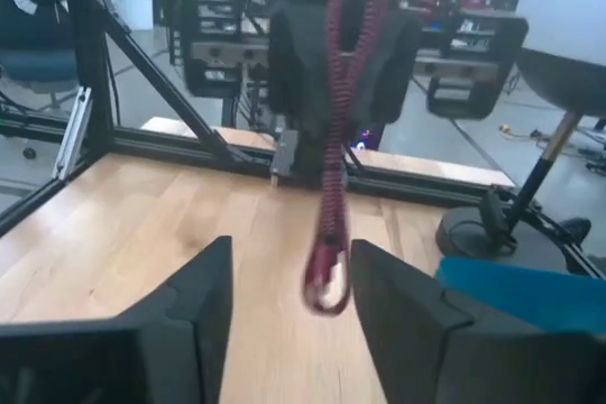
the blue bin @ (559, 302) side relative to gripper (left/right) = Right.
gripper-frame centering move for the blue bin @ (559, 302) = Right: 0.298 meters / down: 0.183 meters.
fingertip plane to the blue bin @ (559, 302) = 0.227 meters.
